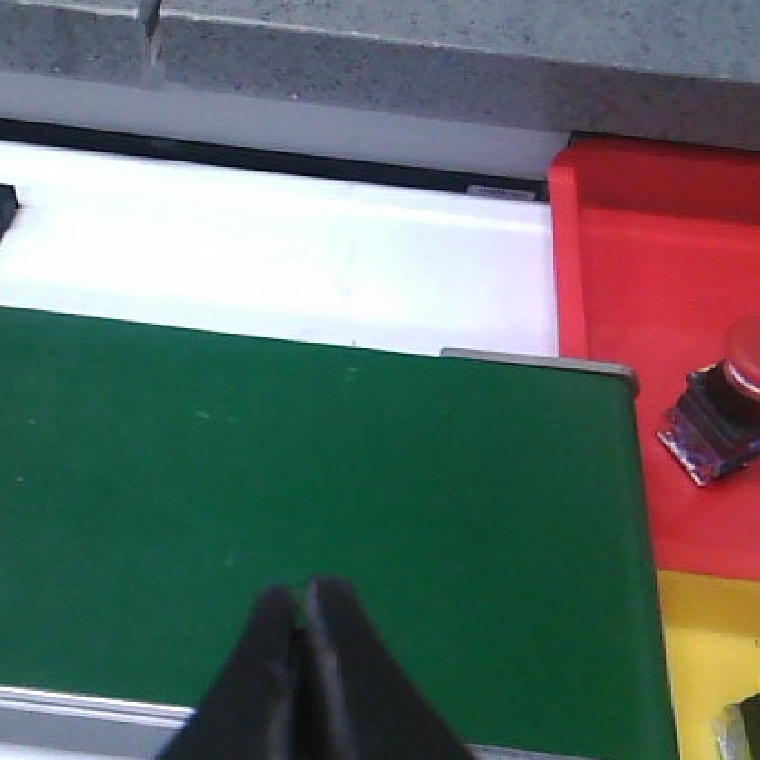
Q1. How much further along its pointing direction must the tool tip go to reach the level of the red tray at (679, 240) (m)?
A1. 0.381

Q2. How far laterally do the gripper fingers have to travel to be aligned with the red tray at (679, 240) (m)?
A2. 0.204 right

